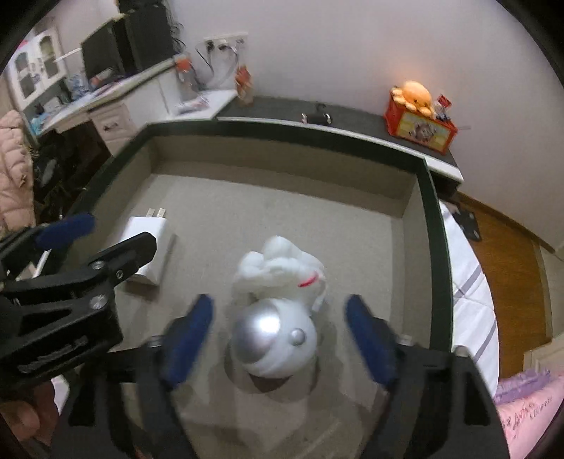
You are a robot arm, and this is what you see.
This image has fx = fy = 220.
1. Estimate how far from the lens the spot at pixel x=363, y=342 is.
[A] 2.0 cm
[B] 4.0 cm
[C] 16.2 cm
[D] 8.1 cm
D
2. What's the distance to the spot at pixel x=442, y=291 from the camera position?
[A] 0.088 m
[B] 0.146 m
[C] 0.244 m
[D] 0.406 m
A
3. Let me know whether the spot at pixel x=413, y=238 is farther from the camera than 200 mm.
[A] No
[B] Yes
A
